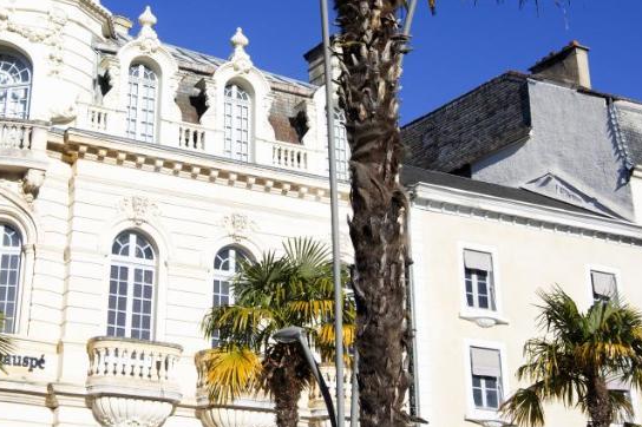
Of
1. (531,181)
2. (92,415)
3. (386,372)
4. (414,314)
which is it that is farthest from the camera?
(531,181)

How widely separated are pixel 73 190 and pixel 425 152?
59.5 ft

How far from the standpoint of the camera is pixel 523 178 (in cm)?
3590

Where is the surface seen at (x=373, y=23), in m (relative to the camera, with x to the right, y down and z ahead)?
(0.48, -1.73, 10.75)

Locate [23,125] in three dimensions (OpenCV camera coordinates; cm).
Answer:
(-650, -191, 2549)

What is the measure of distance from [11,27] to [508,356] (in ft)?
47.1

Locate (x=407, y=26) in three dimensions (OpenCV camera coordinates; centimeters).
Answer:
(87, -188, 1193)

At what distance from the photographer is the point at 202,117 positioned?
28.8 m

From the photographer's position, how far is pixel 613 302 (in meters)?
31.0

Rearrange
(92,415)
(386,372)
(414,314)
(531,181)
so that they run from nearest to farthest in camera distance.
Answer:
(386,372), (92,415), (414,314), (531,181)

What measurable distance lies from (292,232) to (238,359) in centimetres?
790

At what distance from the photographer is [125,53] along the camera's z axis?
27933 millimetres

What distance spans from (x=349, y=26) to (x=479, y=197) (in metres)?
20.2

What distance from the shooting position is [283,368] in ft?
69.3

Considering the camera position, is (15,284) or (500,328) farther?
(500,328)

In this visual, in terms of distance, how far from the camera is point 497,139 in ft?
122

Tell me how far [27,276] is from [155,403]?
151 inches

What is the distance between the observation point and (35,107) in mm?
26355

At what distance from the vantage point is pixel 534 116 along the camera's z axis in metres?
35.7

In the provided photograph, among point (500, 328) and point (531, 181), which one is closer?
point (500, 328)

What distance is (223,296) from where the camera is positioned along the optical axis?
27394 millimetres

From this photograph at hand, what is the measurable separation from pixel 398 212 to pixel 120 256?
663 inches

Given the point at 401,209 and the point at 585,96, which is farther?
the point at 585,96
